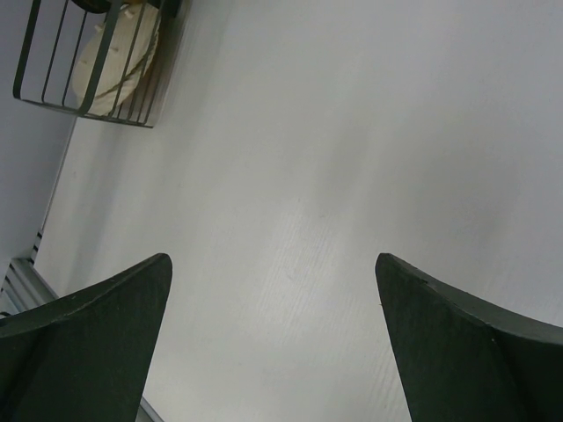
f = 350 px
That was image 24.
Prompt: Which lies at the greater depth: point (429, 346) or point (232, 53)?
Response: Point (232, 53).

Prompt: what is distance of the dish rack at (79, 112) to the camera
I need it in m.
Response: 0.396 m.

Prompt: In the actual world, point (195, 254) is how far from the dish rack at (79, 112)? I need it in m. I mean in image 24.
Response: 0.212 m.

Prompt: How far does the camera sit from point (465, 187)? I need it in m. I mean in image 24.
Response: 0.261 m.

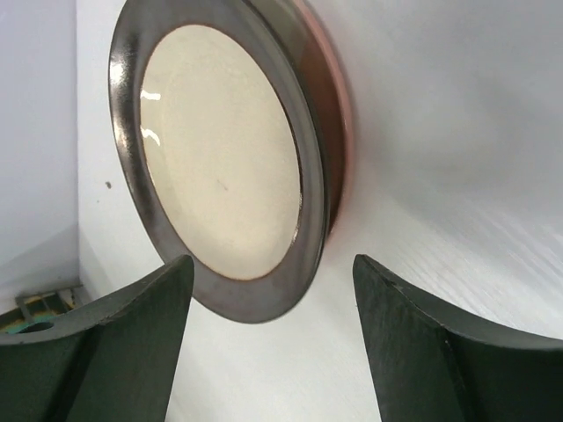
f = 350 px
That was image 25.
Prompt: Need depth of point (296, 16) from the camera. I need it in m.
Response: 0.173 m.

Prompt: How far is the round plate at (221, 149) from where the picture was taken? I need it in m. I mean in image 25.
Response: 0.234 m.

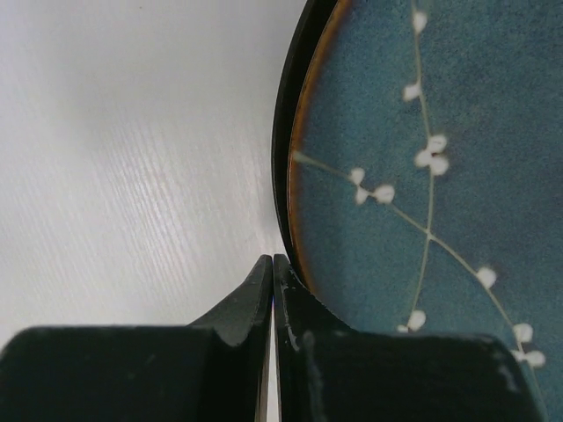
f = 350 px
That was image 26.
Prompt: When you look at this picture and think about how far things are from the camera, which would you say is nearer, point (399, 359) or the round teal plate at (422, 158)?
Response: Point (399, 359).

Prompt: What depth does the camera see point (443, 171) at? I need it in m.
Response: 0.129 m.

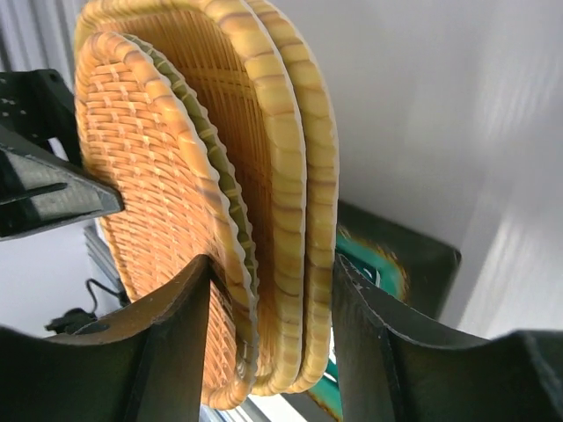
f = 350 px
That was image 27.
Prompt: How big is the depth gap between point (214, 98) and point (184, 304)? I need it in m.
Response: 0.047 m.

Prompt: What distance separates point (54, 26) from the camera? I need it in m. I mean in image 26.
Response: 0.144 m.

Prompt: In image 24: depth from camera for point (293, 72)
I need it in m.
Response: 0.368 m.

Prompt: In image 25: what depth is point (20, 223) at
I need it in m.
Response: 0.537 m.

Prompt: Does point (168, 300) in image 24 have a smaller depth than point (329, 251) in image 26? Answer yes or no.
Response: No.

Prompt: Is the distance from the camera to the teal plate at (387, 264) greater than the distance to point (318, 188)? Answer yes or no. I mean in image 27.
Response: Yes.

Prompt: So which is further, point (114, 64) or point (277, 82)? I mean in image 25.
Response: Point (114, 64).

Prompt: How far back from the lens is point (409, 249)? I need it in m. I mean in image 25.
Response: 0.178 m.

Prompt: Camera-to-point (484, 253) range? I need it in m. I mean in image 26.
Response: 0.139 m.

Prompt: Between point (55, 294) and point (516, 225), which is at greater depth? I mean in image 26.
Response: Point (55, 294).

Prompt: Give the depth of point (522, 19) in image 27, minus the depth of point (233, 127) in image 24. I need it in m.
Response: -0.278 m.

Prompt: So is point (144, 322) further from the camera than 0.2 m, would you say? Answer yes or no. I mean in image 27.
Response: No.

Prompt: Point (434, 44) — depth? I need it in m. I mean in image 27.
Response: 0.155 m.

